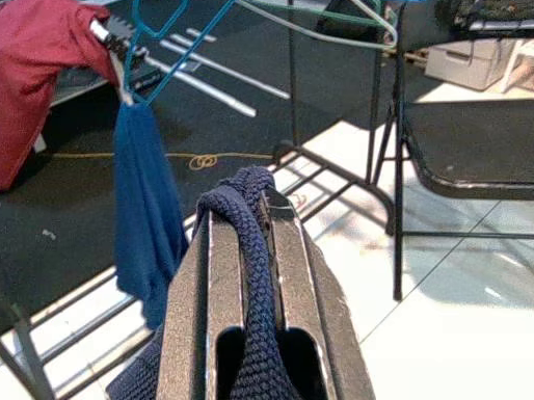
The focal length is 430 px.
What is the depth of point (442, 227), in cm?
130.1
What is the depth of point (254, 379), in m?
0.065
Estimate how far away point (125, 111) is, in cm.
70.3
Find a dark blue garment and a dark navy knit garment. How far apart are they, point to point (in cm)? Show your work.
Dark blue garment: at (151, 241), depth ≈ 82.8 cm
Dark navy knit garment: at (262, 379), depth ≈ 6.5 cm
Offset in the image plane ≈ 19.5 cm
Depth offset = 82.8 - 6.5 = 76.3 cm
Total distance = √(offset in the image plane² + depth offset²) = √(19.5² + 76.3²) = 78.8 cm
